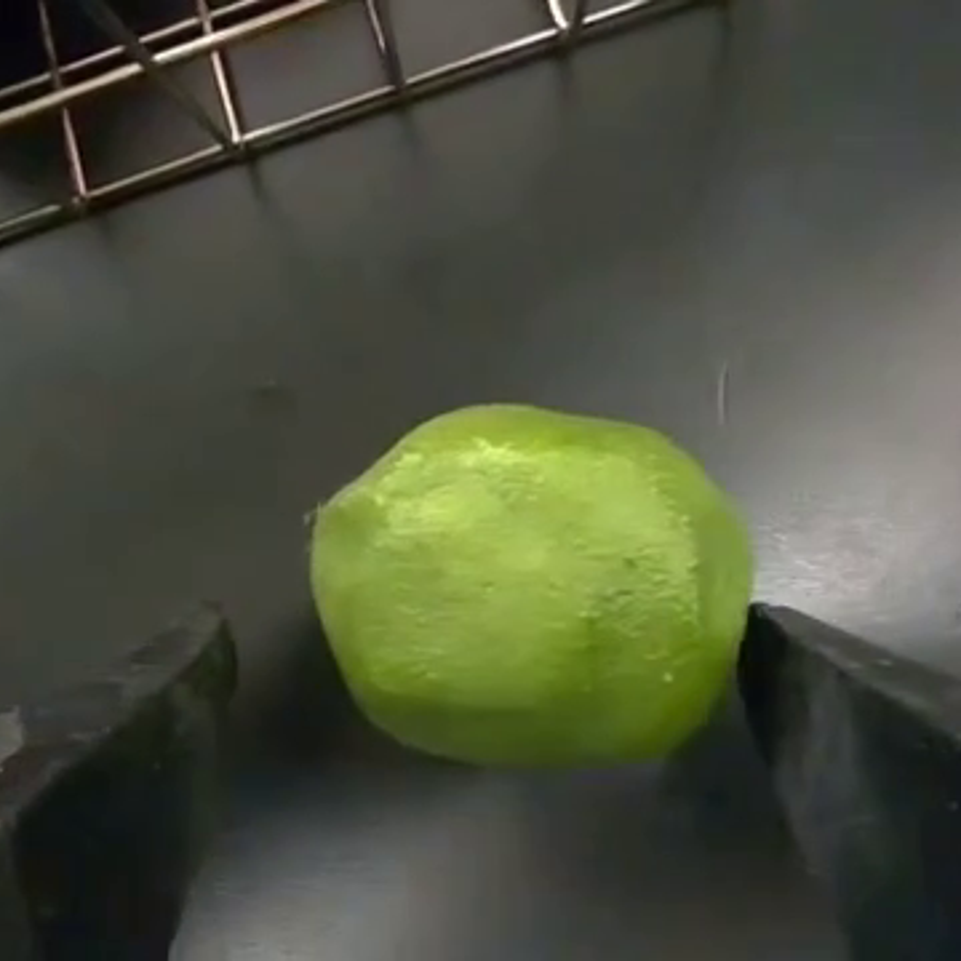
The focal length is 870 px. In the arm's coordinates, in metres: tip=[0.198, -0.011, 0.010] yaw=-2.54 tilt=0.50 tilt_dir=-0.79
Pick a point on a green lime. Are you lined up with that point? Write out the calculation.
Green lime: at (527, 580)
Spot straight below the gripper: (493, 639)
Error right in the image ≈ 0.004 m
Error up in the image ≈ 0.007 m
Image right, in the arm's axes = (cos(yaw), sin(yaw)) = (cos(-2.54), sin(-2.54)) = (-0.824, -0.566)
Image up, in the arm's axes = (-sin(yaw), cos(yaw)) = (0.566, -0.824)
Move = error right * image right + error up * image up = 0.004 * (-0.824, -0.566) + 0.007 * (0.566, -0.824) = (0.001, -0.008) m
Goal = tip + move = (0.198, -0.011) + (0.001, -0.008) = (0.199, -0.019) m
Distance to move = sqrt(0.001^2 + (-0.008)^2) = 0.008 m
Lined up (within 0.02 m)? 0.008 < 0.02, so yes
